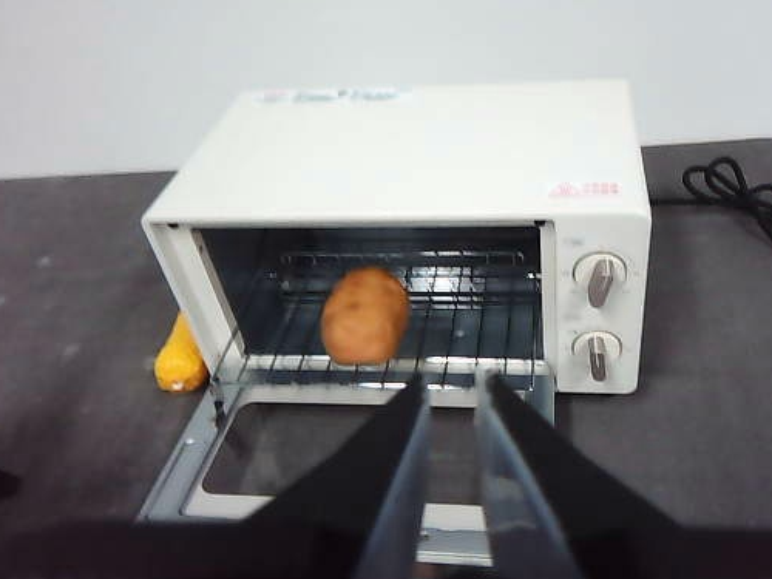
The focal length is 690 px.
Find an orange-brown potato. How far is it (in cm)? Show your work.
Pixel: (365, 315)
Edges: (365, 267), (365, 365)
Apparent size = 365 - 267 = 98 px
Actual size ≈ 7.5 cm
Depth = focal length · actual size / apparent size = 690 · 7.5 / 98 = 52.8 cm
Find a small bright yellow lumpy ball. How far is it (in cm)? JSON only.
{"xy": [178, 357], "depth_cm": 62.3}
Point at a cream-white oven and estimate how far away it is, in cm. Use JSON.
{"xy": [436, 141], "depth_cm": 55.7}
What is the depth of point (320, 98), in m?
0.64
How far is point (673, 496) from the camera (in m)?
0.52
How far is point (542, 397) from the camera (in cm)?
56.4
